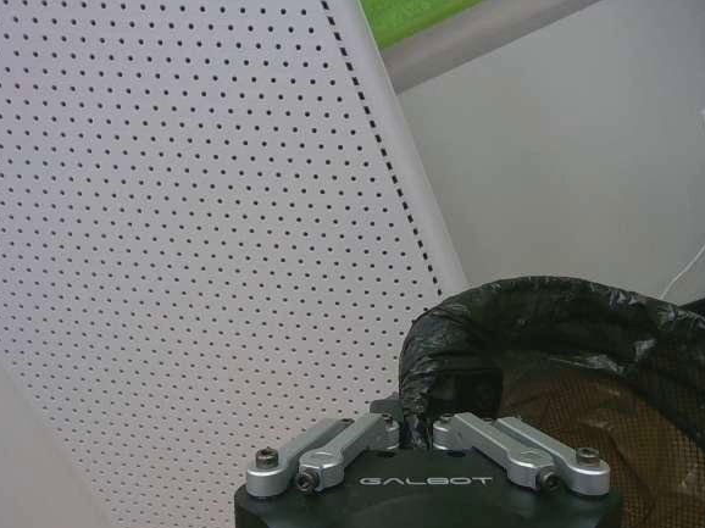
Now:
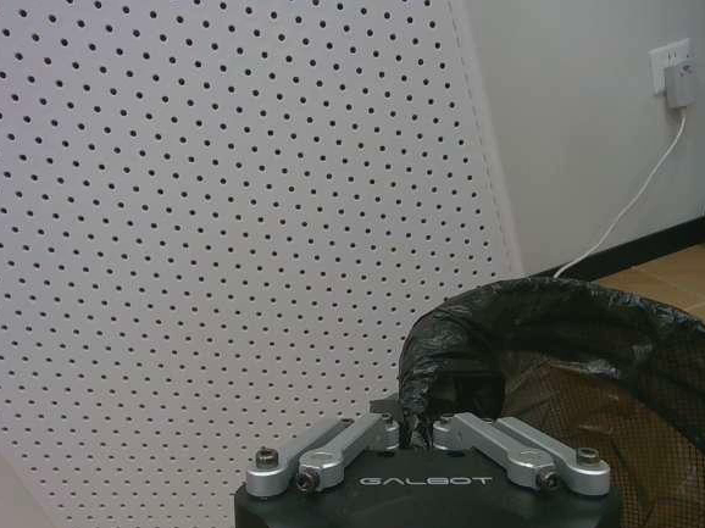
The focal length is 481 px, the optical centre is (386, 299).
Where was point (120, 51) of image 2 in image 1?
[163, 252]
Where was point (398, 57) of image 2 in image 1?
[360, 236]
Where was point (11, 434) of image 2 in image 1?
[112, 503]
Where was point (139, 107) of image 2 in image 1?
[177, 288]
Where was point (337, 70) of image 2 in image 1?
[312, 251]
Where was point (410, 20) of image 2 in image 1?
[365, 209]
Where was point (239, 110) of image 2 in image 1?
[244, 284]
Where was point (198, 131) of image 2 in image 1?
[217, 301]
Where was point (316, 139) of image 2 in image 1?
[302, 300]
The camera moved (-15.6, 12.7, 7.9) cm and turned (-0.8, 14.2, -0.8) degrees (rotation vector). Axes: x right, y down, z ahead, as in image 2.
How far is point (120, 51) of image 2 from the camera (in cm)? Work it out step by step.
In image 1: (163, 252)
Lens distortion: small
Without the rotation = (163, 252) rotated by (0.8, -14.2, 0.8) degrees = (-4, 232)
Shift in y = 232 − 51 = 181 px
Pixels from centre = 232 − 299 = -67 px
Depth = (focal length × move down − pixels from centre × move ahead) ÷ shift = (481 × 12.7 − (-67) × 7.9) ÷ 181 = (6108.7 − (-529.3)) ÷ 181 = 6638 ÷ 181 = 36.7 cm
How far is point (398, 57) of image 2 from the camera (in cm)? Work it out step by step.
In image 1: (360, 236)
Lens distortion: small
Without the rotation = (360, 236) rotated by (0.8, -14.2, 0.8) degrees = (237, 225)
Shift in y = 225 − 57 = 168 px
Pixels from centre = 225 − 299 = -74 px
Depth = (focal length × move down − pixels from centre × move ahead) ÷ shift = (481 × 12.7 − (-74) × 7.9) ÷ 168 = (6108.7 − (-584.6)) ÷ 168 = 6693.3 ÷ 168 = 39.8 cm
